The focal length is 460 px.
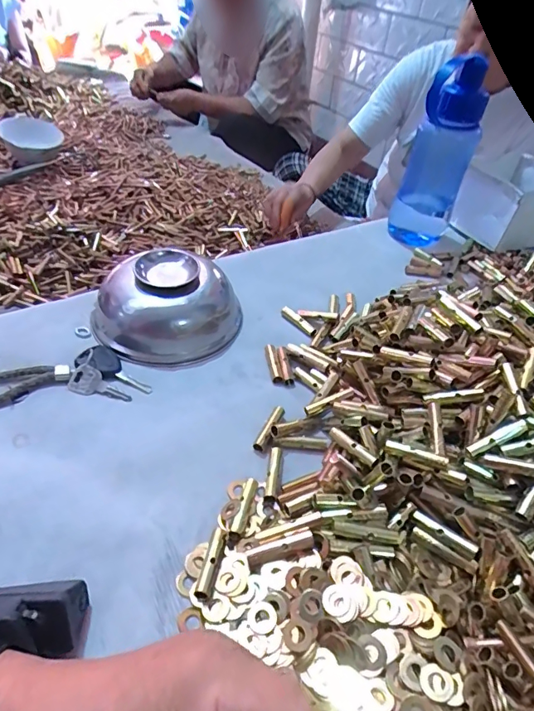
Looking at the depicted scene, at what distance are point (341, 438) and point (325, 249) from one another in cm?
30.9

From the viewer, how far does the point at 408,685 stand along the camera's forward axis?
9.34 inches

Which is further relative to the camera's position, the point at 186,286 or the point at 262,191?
the point at 262,191

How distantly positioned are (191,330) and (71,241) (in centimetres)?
50.4

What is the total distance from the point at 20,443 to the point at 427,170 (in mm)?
534

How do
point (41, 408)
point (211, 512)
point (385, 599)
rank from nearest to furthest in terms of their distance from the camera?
point (385, 599), point (211, 512), point (41, 408)

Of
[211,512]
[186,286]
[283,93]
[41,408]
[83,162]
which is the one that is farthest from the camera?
[283,93]

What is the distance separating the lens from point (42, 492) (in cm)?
30.4

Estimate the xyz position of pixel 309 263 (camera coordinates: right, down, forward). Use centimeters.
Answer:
(5.3, -11.5, 57.1)

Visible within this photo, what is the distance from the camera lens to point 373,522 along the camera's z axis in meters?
0.31

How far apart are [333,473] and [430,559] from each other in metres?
0.08

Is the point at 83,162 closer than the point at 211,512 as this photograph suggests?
No

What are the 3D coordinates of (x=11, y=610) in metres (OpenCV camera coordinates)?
(-0.127, 0.127, 0.229)

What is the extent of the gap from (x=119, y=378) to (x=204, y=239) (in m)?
0.56

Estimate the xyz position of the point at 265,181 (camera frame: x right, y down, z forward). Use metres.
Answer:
(-0.004, -0.496, 1.309)

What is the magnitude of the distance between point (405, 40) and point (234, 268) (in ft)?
6.41

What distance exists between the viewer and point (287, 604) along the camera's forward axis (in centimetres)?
27.1

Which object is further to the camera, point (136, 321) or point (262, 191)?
point (262, 191)

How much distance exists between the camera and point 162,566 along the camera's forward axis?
28.5cm

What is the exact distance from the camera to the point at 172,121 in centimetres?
164.6

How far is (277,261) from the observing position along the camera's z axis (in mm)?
554

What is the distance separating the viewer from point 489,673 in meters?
0.24

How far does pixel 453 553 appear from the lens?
302 mm
